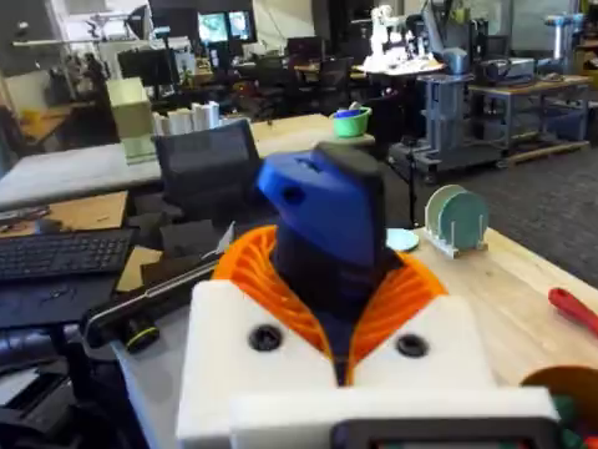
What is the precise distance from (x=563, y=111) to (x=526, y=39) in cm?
95.9

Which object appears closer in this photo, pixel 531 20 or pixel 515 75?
pixel 515 75

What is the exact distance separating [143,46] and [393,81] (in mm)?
2599

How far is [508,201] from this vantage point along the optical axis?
341.1 centimetres

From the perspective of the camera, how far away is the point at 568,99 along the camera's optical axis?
4.536m

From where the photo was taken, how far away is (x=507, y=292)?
76.3 cm

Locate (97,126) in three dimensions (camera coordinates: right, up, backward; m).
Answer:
(-1.876, 0.921, -4.418)

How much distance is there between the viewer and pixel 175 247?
1.547 metres

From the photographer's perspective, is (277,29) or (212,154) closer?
(212,154)

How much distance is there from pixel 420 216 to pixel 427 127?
1372 mm

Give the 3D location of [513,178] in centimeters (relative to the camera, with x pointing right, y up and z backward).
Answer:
(188.2, 39.9, -385.6)

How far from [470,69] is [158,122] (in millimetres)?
3144

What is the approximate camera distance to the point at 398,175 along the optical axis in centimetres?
410.5

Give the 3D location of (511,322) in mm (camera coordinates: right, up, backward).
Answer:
(332, -153, -691)

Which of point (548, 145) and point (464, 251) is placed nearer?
point (464, 251)

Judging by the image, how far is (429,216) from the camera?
37.47 inches

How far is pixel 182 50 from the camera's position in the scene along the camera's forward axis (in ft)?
16.638

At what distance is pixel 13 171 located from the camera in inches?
98.32

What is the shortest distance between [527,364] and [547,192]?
3.380 m

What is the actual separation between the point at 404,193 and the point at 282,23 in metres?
3.037

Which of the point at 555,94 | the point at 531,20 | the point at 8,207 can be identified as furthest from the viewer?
the point at 531,20

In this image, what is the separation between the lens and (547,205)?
3276 millimetres

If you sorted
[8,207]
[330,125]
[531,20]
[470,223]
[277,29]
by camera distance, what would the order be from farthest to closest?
[277,29] > [531,20] > [330,125] > [8,207] > [470,223]
